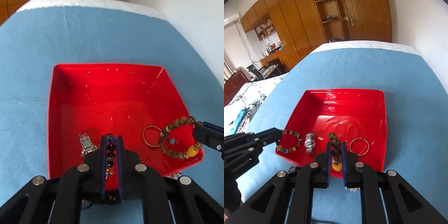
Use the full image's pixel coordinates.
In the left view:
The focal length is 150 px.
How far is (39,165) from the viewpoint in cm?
20.8

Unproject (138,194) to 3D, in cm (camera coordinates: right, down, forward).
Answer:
(1.4, 4.3, 6.6)

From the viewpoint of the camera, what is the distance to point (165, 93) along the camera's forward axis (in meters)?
0.314

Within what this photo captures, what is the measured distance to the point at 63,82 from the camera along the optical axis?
287mm

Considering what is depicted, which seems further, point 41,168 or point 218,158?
point 218,158

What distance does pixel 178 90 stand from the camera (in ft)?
1.237

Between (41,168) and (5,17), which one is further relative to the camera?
(5,17)

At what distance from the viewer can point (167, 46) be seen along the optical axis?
0.526m

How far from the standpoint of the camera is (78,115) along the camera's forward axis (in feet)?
0.899

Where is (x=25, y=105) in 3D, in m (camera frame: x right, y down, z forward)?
(-0.178, -0.013, 0.261)

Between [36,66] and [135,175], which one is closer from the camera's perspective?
[135,175]

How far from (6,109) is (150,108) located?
0.314m

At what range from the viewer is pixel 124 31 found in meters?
0.511

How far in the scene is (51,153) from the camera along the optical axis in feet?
0.572

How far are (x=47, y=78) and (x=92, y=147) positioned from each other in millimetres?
197

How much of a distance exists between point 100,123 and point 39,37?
14.64 inches

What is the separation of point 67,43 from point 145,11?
0.722m
